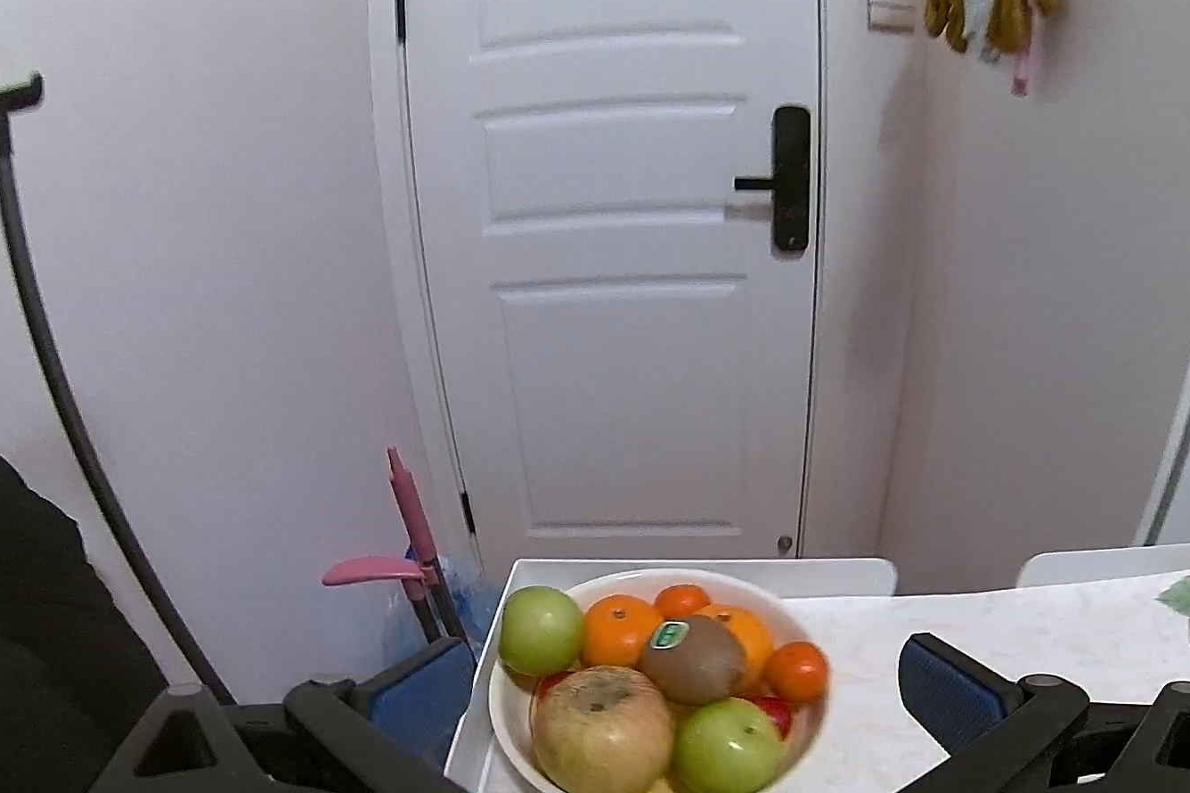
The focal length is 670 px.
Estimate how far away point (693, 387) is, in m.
1.328
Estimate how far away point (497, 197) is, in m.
1.128
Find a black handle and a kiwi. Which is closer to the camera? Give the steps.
Black handle: at (791, 120), depth ≈ 103.5 cm
Kiwi: at (692, 659), depth ≈ 32.7 cm
Compare the depths: 32.7 < 103.5
Answer: kiwi
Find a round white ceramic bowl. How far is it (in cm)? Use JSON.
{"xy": [509, 704], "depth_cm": 36.8}
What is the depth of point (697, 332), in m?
1.268
